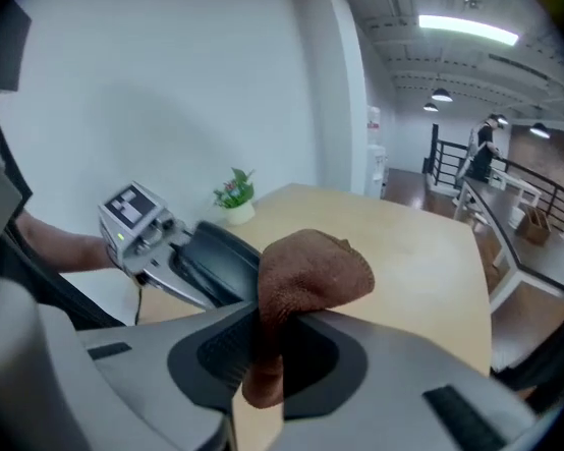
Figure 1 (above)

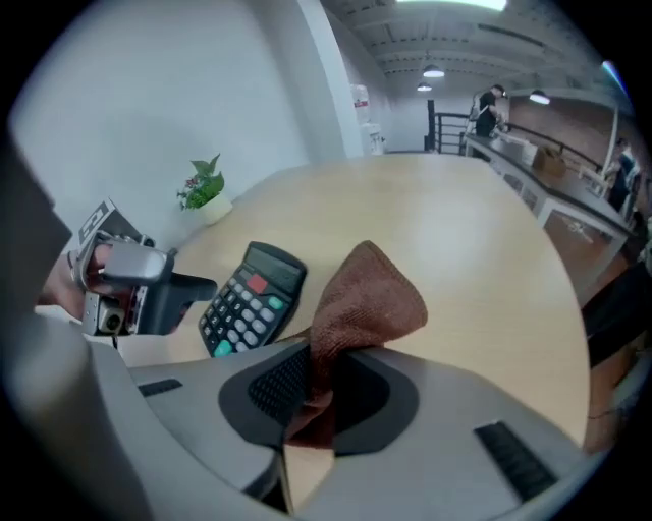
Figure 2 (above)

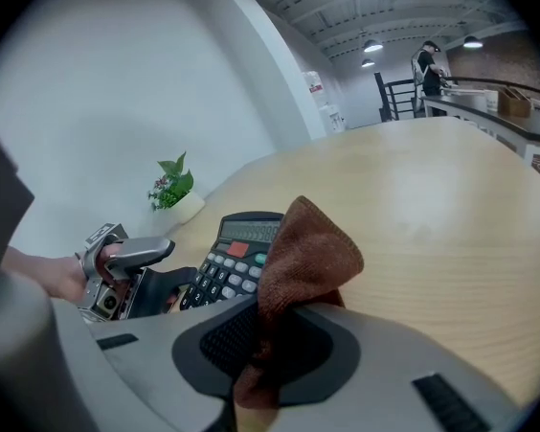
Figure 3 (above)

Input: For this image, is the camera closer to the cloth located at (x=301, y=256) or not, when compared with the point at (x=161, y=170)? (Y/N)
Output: Y
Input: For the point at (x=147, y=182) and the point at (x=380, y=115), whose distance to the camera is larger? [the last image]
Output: the point at (x=380, y=115)
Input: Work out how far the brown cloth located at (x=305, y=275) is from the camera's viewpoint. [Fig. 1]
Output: 94 mm
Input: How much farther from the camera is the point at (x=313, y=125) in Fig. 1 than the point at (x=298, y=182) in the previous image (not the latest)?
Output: 515 mm
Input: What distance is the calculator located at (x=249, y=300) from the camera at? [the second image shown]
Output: 176 mm
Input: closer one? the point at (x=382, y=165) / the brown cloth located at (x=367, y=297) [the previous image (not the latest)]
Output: the brown cloth located at (x=367, y=297)
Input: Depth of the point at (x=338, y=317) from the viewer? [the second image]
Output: 93 mm
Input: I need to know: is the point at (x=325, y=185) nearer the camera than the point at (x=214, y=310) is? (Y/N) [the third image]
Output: N
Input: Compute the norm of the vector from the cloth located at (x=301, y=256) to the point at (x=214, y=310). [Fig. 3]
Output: 66 mm
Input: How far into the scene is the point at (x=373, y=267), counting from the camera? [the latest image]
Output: 102 mm
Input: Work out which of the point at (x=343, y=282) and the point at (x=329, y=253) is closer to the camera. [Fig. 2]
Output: the point at (x=343, y=282)
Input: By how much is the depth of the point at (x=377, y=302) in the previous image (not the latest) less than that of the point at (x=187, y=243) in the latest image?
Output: 238 mm
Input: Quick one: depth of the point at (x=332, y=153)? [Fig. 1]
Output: 1176 mm
